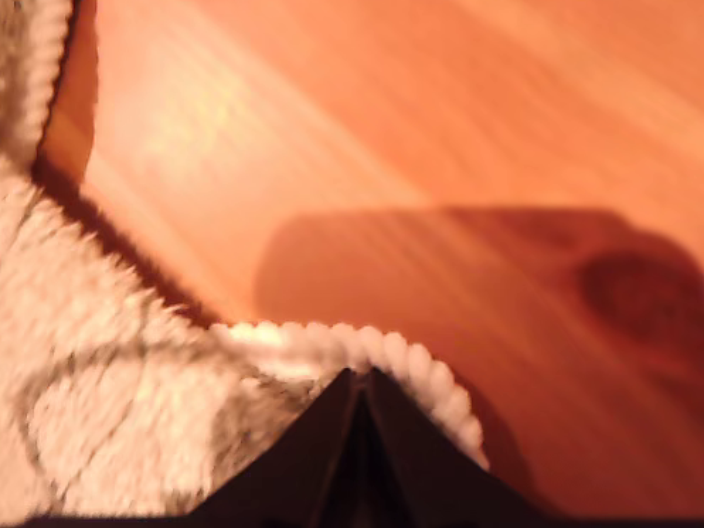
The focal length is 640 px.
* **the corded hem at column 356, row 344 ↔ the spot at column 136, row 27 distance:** 11 cm
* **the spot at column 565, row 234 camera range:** 13 cm
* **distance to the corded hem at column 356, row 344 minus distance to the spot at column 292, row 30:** -3 cm
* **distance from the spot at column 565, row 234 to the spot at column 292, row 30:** 8 cm
